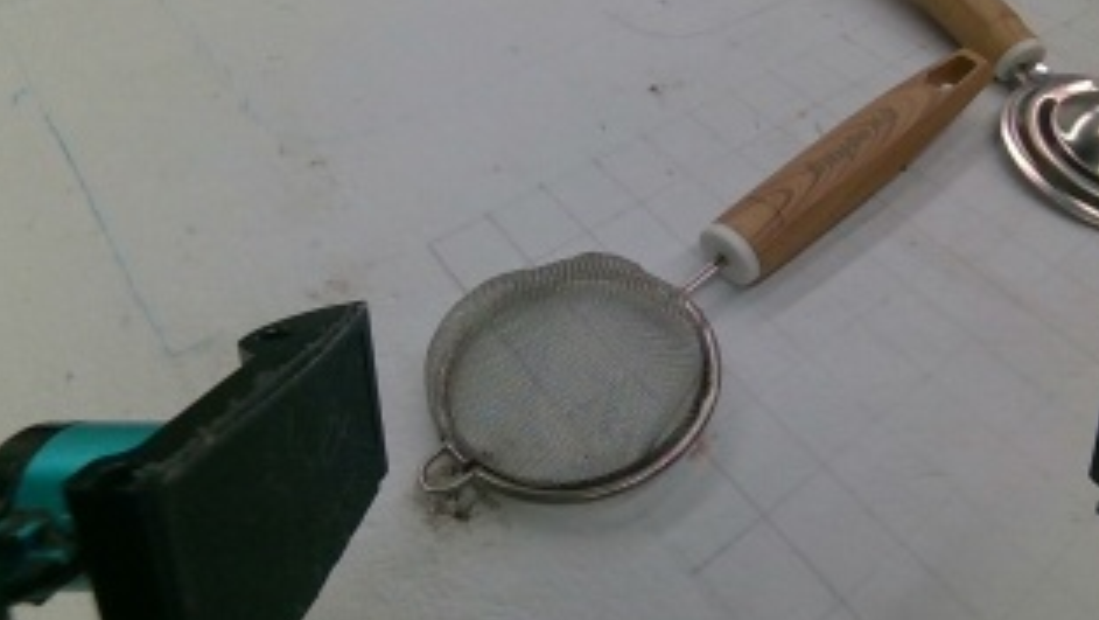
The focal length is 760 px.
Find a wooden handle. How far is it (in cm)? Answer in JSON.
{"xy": [834, 176], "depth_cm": 21.4}
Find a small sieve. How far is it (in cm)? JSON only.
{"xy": [572, 362], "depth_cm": 19.5}
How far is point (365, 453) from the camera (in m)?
0.090
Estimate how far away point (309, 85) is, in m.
0.267
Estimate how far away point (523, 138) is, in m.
0.251
